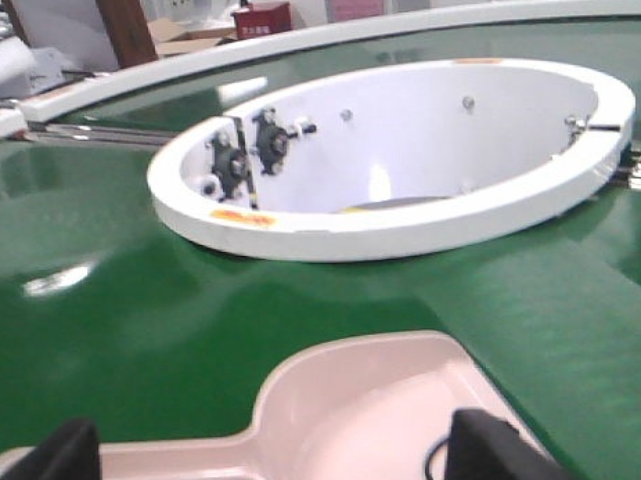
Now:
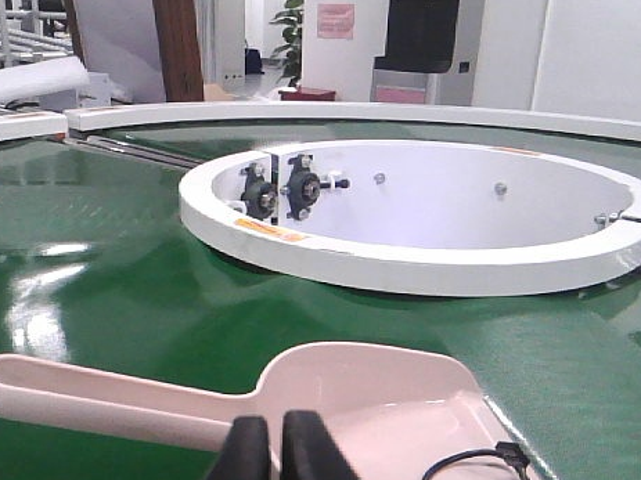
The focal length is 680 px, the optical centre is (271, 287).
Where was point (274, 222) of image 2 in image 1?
[250, 187]
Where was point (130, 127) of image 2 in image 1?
[88, 107]
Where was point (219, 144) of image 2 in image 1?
[180, 108]
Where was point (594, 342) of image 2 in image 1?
[574, 275]
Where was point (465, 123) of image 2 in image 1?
[426, 29]
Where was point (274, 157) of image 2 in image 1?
[237, 120]
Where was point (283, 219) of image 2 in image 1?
[258, 178]
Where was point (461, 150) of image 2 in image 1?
[423, 70]
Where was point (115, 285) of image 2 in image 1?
[107, 303]
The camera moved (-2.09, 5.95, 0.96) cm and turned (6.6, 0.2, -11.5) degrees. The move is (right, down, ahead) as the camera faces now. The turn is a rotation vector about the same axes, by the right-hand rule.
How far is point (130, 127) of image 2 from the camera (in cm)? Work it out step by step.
Same point in image 1: (88, 107)
Lens distortion: small
Corrected for the turn = (88, 107) rotated by (-6.6, -0.2, 11.5) degrees = (121, 156)
Parallax in y = 156 - 127 = 29 px
Pixels from centre = 156 - 287 = -131 px
Depth = (focal length × move down - pixels from centre × move ahead) / parallax = (680 × 5.95 - (-131) × 0.96) / 29 = (4046 - (-125.76)) / 29 = 4171.76 / 29 = 143.9 cm
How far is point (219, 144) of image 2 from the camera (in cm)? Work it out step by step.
Same point in image 1: (180, 108)
Lens distortion: small
Corrected for the turn = (180, 108) rotated by (-6.6, -0.2, 11.5) degrees = (209, 175)
Parallax in y = 175 - 144 = 31 px
Pixels from centre = 175 - 287 = -112 px
Depth = (focal length × move down - pixels from centre × move ahead) / parallax = (680 × 5.95 - (-112) × 0.96) / 31 = (4046 - (-107.52)) / 31 = 4153.52 / 31 = 134.0 cm
